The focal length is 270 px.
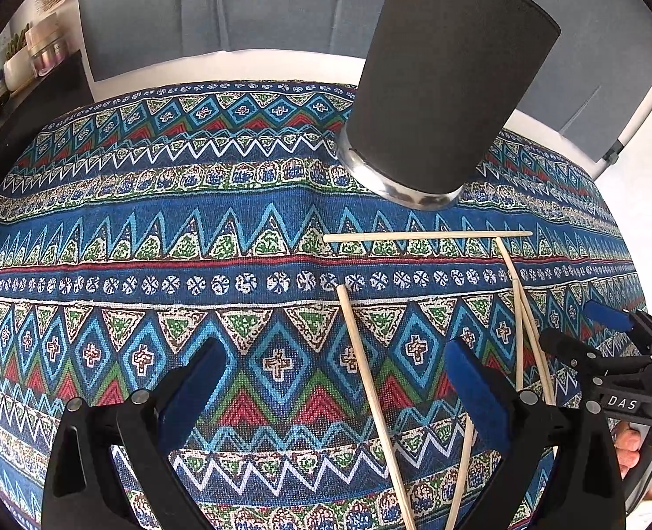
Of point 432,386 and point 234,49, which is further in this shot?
point 234,49

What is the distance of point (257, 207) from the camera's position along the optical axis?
0.533 feet

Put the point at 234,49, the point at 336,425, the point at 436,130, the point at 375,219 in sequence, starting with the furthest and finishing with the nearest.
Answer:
the point at 234,49 → the point at 375,219 → the point at 436,130 → the point at 336,425

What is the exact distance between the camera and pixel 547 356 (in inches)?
5.77

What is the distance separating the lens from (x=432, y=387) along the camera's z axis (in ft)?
0.423

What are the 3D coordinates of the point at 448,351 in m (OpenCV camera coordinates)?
(0.052, 0.037, 0.103)

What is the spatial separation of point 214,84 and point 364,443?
321 millimetres

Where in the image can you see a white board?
[651, 123]

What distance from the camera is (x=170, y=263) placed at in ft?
0.447

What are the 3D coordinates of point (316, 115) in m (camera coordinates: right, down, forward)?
(-0.009, -0.132, 0.212)

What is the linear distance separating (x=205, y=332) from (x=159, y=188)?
4.26 inches

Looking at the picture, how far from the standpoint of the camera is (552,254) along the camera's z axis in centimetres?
19.5

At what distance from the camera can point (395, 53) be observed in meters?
0.115

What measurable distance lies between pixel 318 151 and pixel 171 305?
146mm

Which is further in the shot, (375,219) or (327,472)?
(375,219)

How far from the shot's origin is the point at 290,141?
192 mm

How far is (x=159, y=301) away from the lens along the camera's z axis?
0.411ft

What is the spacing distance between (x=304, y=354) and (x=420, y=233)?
106 millimetres
